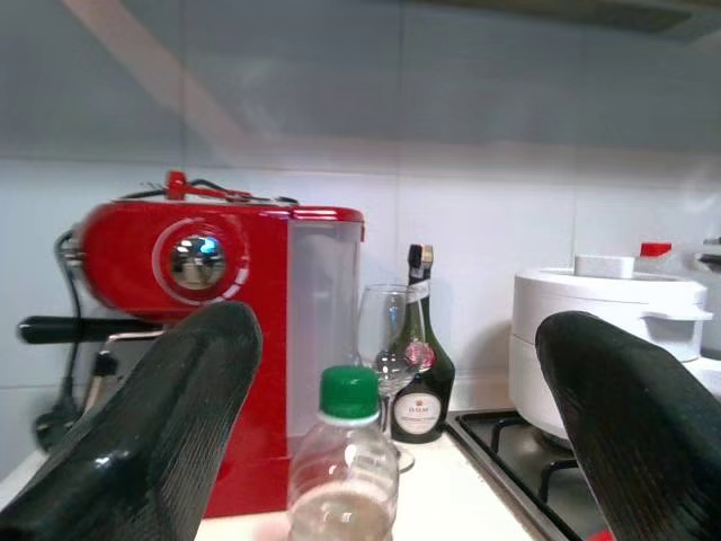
1. How distant is the wine bottle @ (421, 362) from the rice cooker @ (601, 295)?
I get 20.3 centimetres.
2. What's the camera depth reading for the black hob @ (507, 433)?
It's roughly 53.9 centimetres from the lens.
3. Which sits closer to the camera, the surface at (211, 115) or the coffee machine @ (202, 283), in this frame?
The coffee machine @ (202, 283) is closer.
